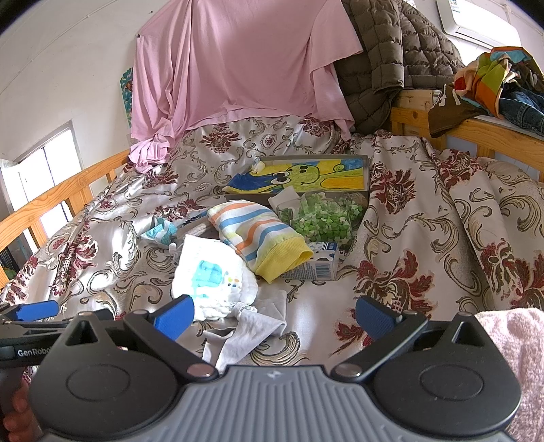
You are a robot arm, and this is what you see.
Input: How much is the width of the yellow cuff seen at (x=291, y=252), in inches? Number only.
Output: 1.6
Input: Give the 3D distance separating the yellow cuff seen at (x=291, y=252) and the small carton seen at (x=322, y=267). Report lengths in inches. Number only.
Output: 1.9
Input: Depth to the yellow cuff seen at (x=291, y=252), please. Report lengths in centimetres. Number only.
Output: 36.3
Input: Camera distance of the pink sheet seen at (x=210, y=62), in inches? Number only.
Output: 40.6
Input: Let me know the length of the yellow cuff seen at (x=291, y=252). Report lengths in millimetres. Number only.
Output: 89
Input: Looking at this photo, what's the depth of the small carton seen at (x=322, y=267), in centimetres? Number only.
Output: 36.0
